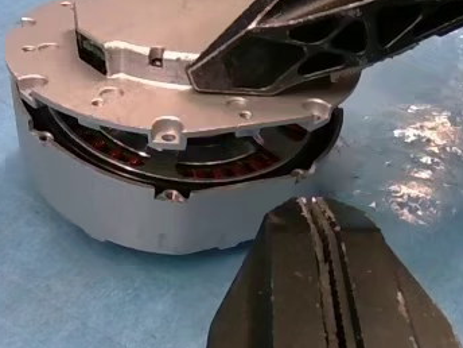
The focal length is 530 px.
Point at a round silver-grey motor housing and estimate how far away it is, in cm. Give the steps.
Pixel: (163, 167)
Edge pixels: (19, 138), (351, 89)
Apparent size = sqrt((351 - 19)**2 + (138 - 89)**2) = 336 px
Physical size ~ 7.9 cm
Distance = focal length * physical size / apparent size = 530 * 7.9 / 336 = 12.5 cm
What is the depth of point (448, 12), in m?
0.116
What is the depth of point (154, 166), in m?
0.122
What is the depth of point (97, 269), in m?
0.139
